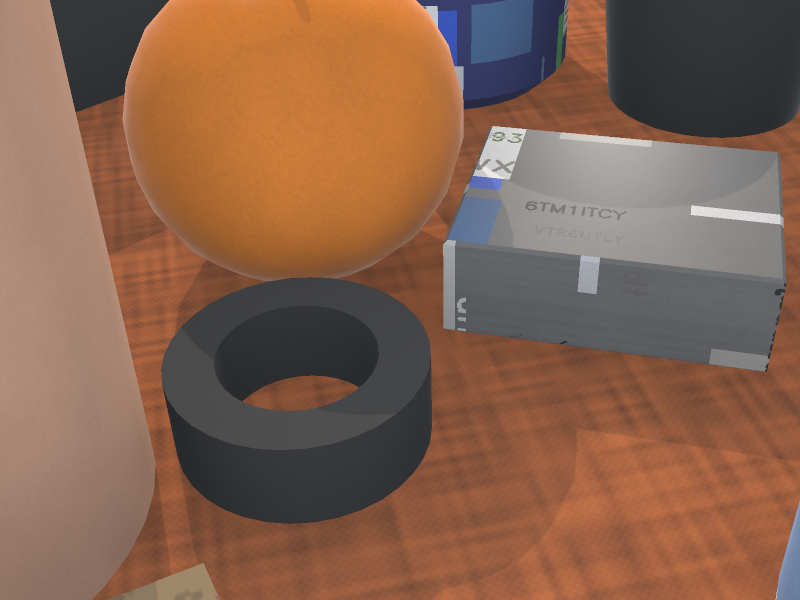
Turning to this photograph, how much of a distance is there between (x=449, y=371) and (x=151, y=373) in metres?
0.065

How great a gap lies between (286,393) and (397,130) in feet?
0.197

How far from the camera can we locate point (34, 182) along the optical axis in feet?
0.495

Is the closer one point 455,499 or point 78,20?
point 455,499

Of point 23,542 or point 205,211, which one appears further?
point 205,211

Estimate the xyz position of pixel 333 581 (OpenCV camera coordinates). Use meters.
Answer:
(-0.012, 0.049, 0.189)

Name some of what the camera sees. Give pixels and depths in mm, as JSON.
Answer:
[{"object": "box", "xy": [620, 247], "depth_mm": 227}]

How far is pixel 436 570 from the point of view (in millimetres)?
191

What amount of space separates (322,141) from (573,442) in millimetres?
78

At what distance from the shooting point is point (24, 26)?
145 millimetres

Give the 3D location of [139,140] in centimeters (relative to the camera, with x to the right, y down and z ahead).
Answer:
(-5.6, -3.4, 23.1)

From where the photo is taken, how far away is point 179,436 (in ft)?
0.666

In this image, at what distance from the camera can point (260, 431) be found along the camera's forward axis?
0.633ft

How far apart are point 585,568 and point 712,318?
0.064m

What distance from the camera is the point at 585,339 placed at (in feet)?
0.776

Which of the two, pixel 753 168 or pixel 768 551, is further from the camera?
pixel 753 168

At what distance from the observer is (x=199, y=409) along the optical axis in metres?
0.198

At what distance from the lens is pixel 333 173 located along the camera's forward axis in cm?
21.9
